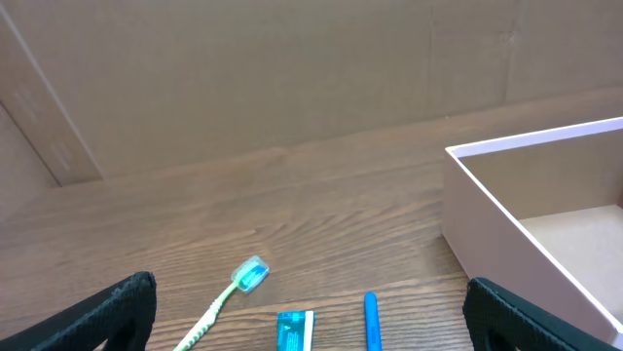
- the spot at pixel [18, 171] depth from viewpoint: 59 centimeters
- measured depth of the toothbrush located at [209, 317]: 29 centimeters
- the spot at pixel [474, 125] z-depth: 55 centimeters
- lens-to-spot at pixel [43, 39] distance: 50 centimeters
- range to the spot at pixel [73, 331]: 6 centimeters
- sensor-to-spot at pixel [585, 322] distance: 15 centimeters
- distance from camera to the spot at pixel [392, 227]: 36 centimeters
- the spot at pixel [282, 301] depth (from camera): 30 centimeters
